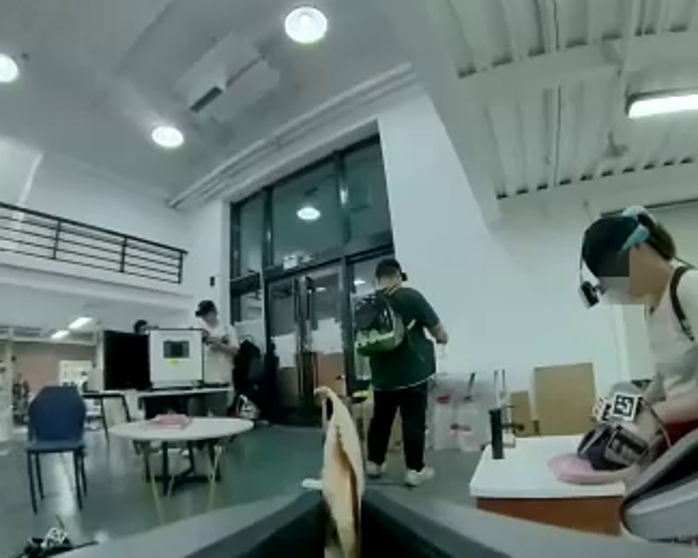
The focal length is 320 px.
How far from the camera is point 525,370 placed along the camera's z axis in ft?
10.118

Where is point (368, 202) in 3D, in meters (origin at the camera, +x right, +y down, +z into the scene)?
(0.290, -1.148, 4.872)

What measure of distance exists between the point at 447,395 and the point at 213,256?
479.1 cm

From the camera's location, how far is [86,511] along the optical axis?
1322 millimetres

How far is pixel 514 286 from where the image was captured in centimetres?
334.0

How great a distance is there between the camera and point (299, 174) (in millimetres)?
5612

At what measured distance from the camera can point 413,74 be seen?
4.151 meters

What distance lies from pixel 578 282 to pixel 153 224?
7.046m

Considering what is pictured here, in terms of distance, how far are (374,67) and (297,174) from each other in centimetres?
214.9

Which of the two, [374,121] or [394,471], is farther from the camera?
[374,121]

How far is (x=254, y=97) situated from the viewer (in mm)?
4720

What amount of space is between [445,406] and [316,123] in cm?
440.1

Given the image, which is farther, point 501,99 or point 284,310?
point 284,310

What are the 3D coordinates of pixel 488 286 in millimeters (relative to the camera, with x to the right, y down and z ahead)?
(1547, 56, 3469)

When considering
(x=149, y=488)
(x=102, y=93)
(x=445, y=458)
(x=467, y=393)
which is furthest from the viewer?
(x=102, y=93)

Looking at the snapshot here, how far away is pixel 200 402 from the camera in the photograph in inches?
89.80

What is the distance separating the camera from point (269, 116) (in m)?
5.378
